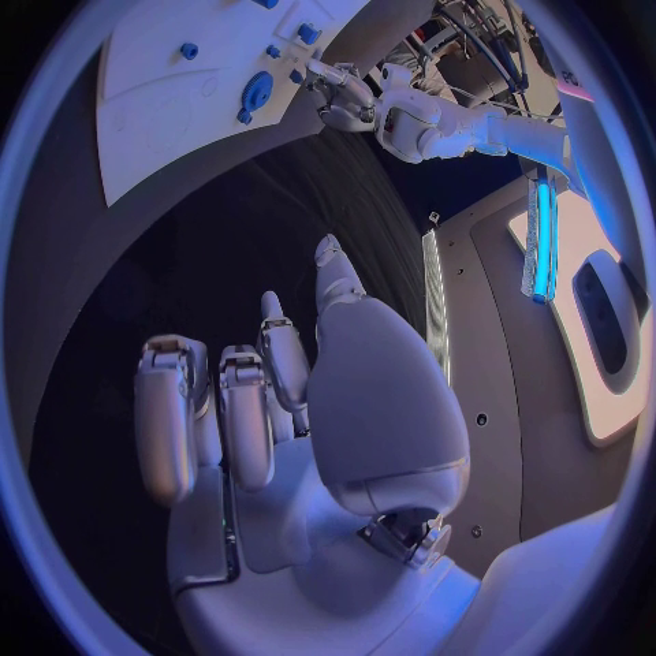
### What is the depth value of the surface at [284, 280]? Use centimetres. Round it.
approx. 64cm

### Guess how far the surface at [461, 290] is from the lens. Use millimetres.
approx. 1646mm

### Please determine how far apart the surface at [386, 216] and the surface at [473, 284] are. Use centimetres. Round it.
approx. 110cm

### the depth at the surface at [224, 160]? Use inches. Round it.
approx. 11in

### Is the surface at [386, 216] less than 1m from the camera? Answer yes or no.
no

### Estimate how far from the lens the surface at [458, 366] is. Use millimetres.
approx. 1293mm

